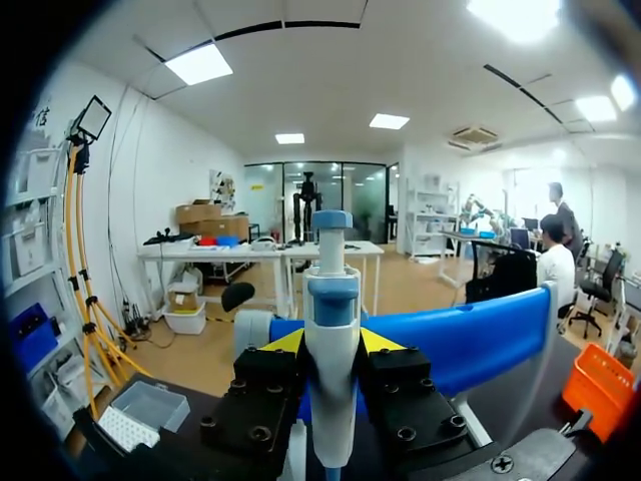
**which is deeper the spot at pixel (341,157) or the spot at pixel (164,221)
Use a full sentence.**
Comparing the spot at pixel (164,221) and the spot at pixel (341,157), the more distant object is the spot at pixel (341,157).

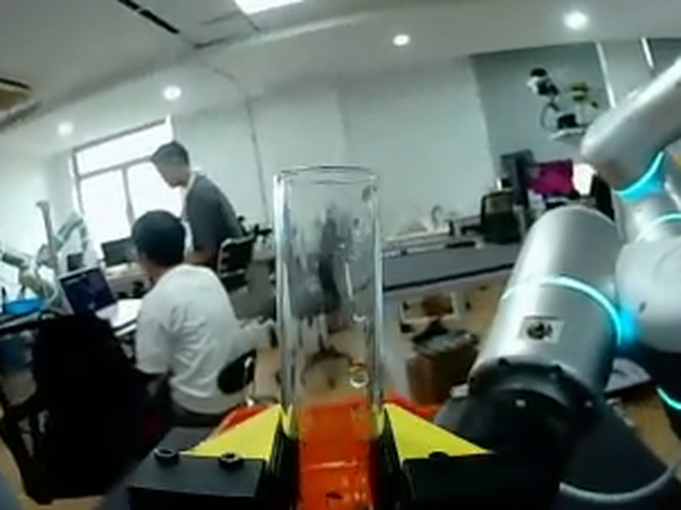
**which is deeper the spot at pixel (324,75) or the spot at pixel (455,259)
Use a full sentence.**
Comparing the spot at pixel (455,259) and the spot at pixel (324,75), the more distant object is the spot at pixel (324,75).

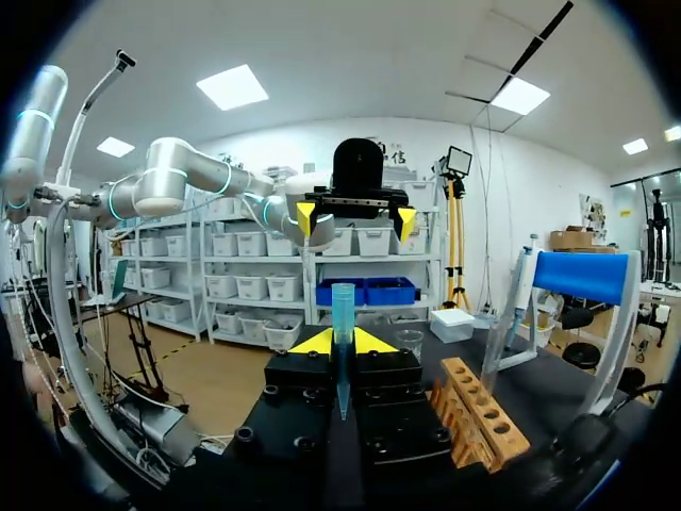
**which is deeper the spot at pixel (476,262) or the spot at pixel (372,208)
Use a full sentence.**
Comparing the spot at pixel (372,208) and the spot at pixel (476,262), the more distant object is the spot at pixel (476,262).

